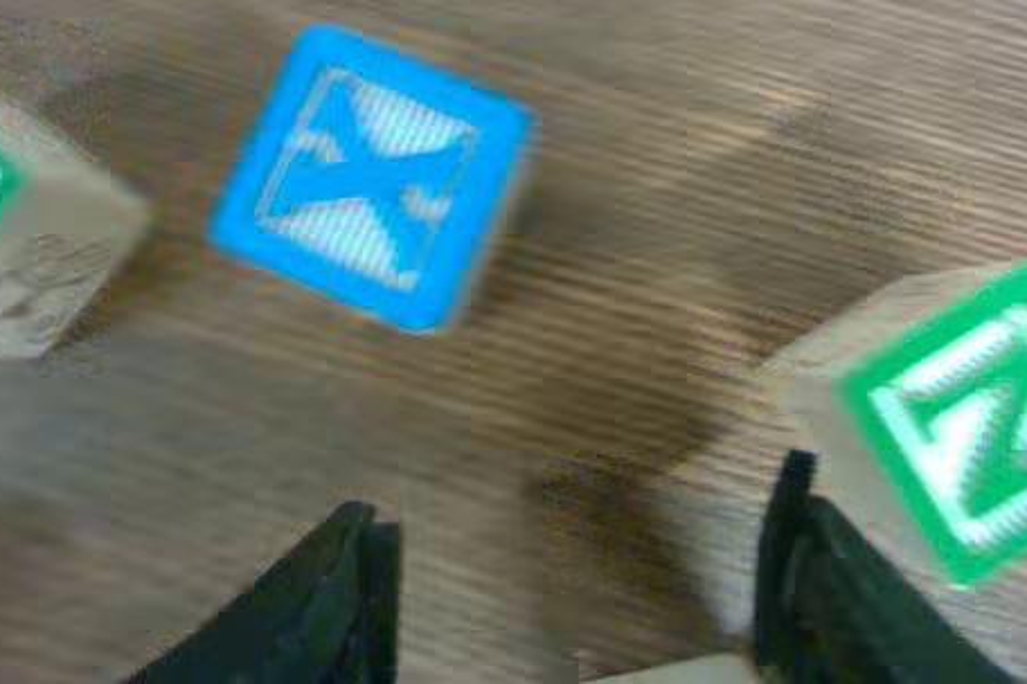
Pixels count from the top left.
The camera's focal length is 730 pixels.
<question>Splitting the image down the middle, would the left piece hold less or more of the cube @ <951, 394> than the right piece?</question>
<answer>less</answer>
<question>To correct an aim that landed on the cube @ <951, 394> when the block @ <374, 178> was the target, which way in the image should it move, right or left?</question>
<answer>left</answer>
